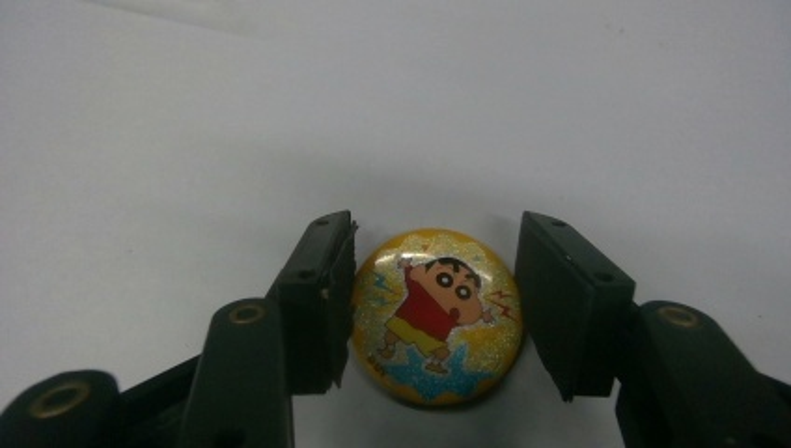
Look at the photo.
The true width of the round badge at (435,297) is 4 centimetres.
